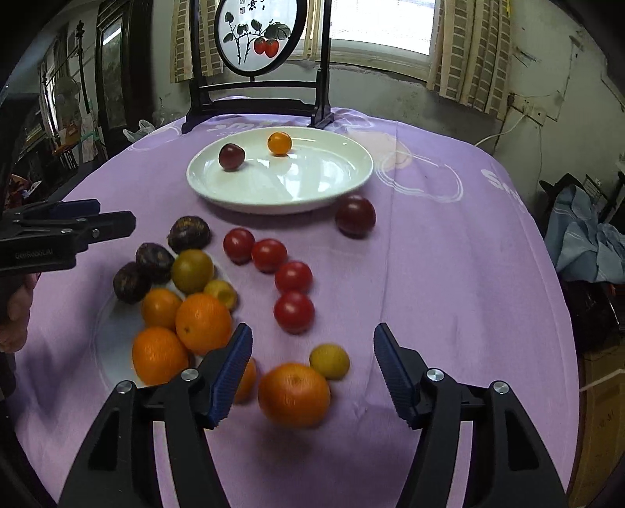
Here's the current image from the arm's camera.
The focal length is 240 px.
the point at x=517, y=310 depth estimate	18.5 cm
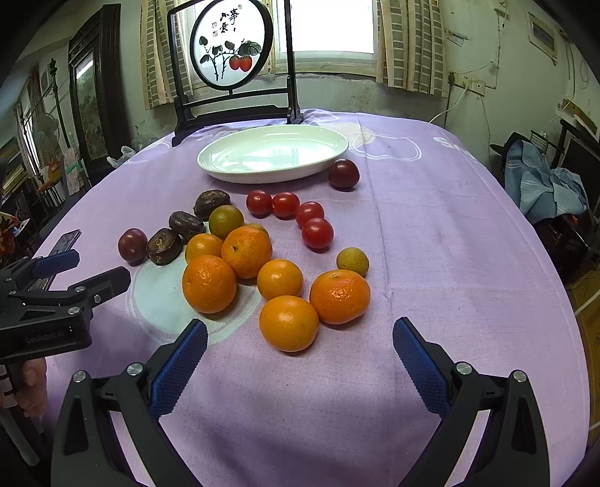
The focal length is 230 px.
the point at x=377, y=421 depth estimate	11.1 cm
